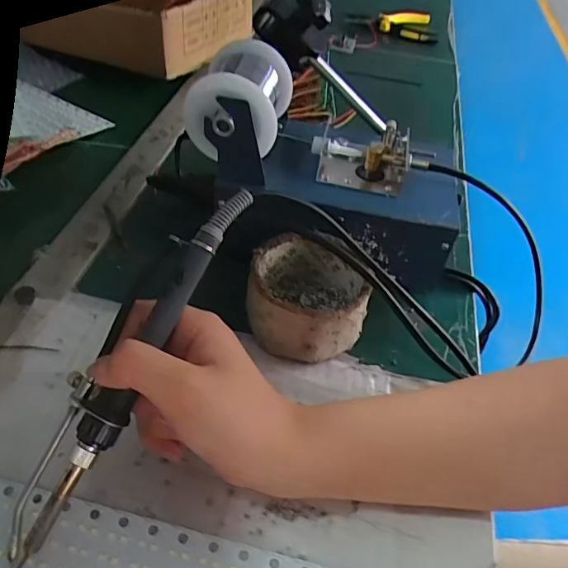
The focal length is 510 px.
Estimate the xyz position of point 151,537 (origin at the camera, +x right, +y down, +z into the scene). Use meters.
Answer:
(-0.067, 0.129, 0.260)

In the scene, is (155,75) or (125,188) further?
(155,75)

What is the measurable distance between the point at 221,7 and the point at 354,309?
0.47 m

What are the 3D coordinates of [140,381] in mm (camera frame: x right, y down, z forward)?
(-65, 44, 231)

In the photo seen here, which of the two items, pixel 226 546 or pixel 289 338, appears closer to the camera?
pixel 226 546

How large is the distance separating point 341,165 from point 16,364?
0.27 metres

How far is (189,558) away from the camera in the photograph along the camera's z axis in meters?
0.26

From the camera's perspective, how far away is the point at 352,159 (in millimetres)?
400

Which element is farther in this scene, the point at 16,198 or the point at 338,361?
the point at 16,198

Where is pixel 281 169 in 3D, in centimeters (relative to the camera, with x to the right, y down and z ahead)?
(-0.2, -8.5, 37.8)

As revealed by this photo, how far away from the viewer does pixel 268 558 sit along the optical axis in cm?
26.0

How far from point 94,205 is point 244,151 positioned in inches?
6.43

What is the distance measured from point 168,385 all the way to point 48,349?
0.14 metres

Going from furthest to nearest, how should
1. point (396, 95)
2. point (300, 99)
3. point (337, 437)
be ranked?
point (396, 95) > point (300, 99) > point (337, 437)

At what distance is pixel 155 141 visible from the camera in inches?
20.44

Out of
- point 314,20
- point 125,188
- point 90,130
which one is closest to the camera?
point 314,20

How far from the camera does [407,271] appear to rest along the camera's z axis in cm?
39.3

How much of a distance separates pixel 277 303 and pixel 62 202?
0.31m

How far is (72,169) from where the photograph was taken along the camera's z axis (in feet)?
1.68

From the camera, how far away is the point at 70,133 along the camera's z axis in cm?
51.4

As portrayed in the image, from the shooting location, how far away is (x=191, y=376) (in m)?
0.24

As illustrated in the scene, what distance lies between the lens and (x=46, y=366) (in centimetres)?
32.3

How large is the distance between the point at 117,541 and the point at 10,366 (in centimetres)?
13.4
